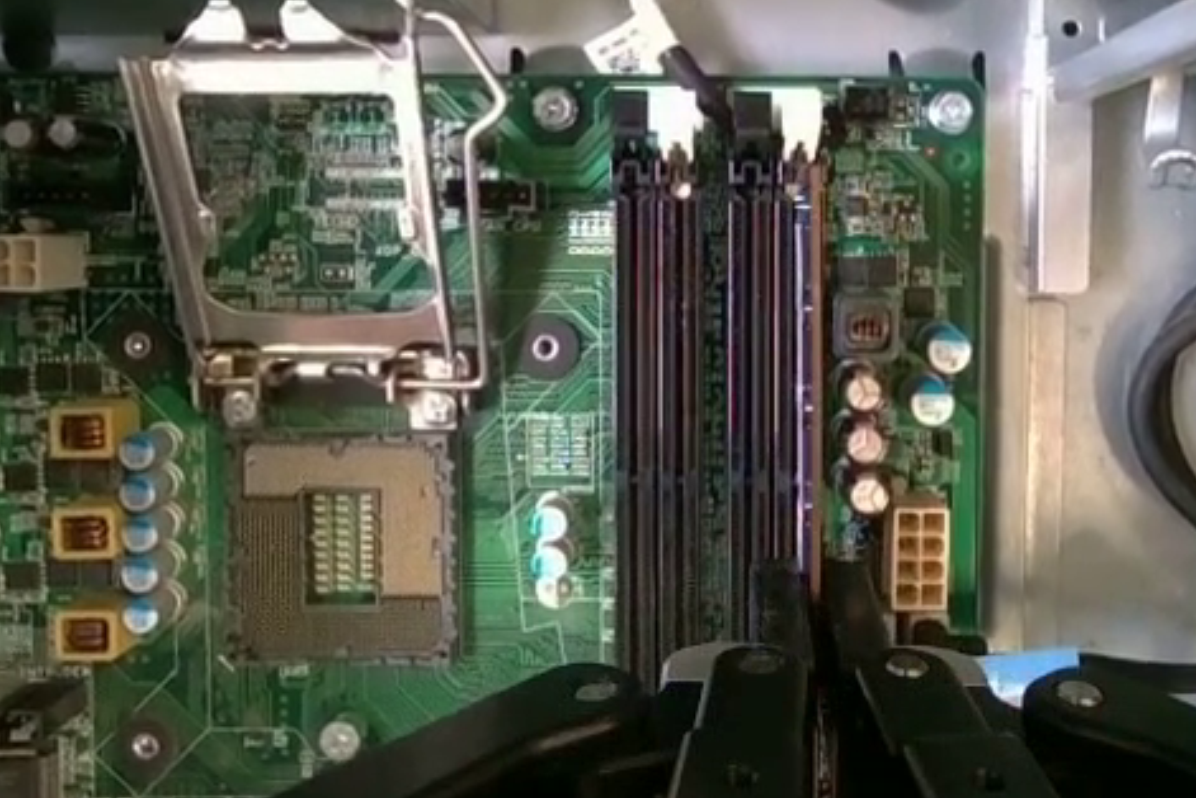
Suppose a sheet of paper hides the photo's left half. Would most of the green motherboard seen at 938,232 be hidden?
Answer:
no
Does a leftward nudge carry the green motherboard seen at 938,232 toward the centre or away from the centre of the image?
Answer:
toward the centre
